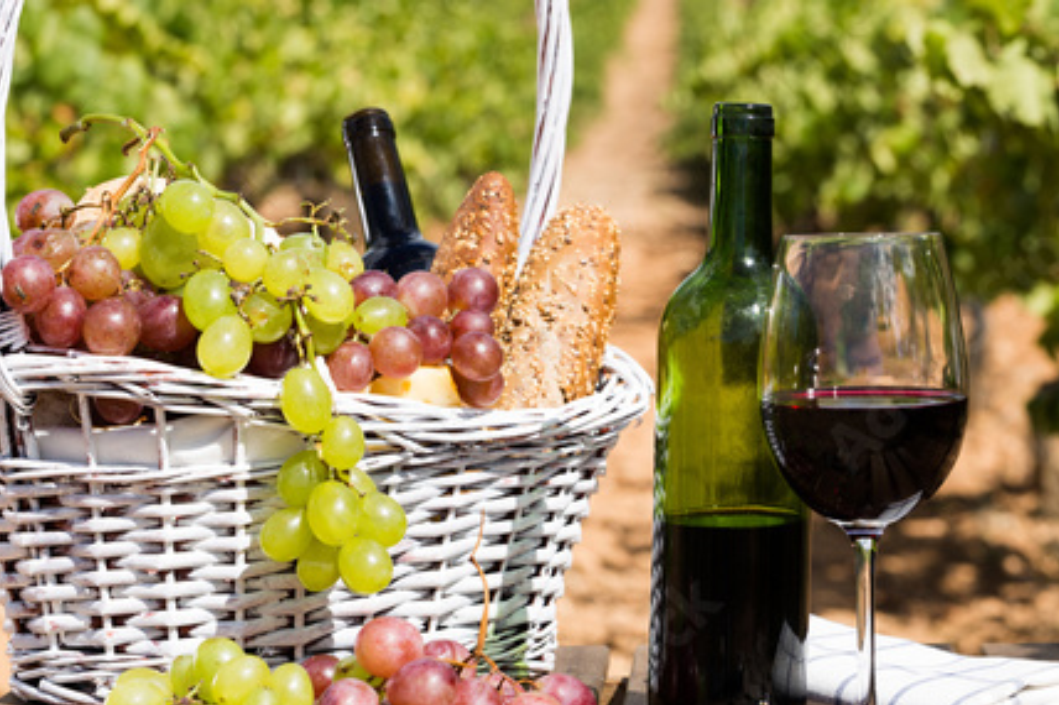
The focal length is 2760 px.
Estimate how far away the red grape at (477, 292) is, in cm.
137.3
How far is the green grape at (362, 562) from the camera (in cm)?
126.5
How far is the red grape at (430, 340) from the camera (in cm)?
132.6
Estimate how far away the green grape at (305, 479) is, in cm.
127.5
